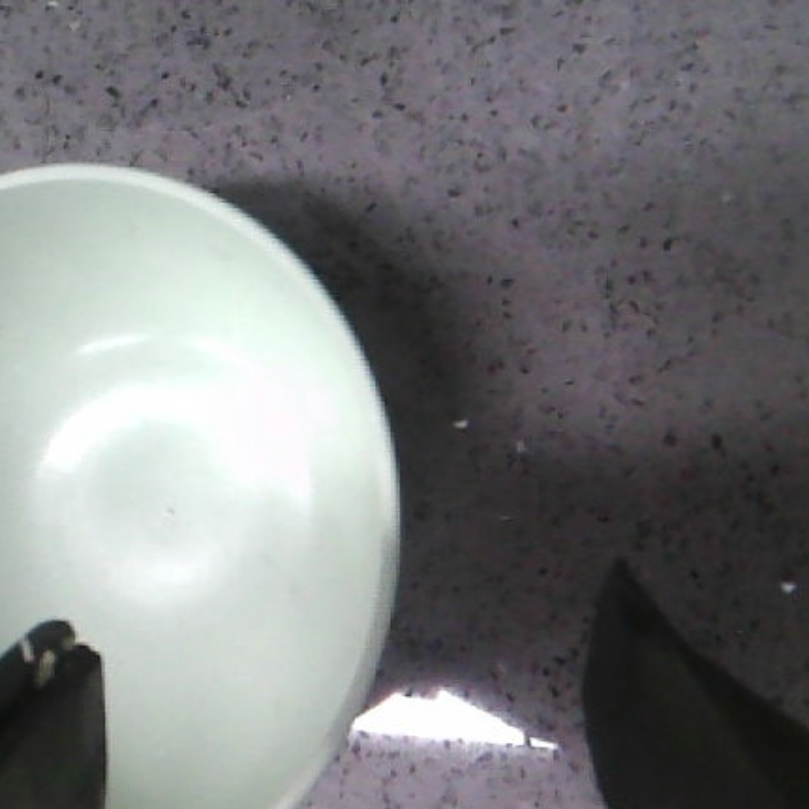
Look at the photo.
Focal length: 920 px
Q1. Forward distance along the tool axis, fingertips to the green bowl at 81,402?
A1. 0.123 m

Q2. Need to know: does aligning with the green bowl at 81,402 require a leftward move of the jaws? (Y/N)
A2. Y

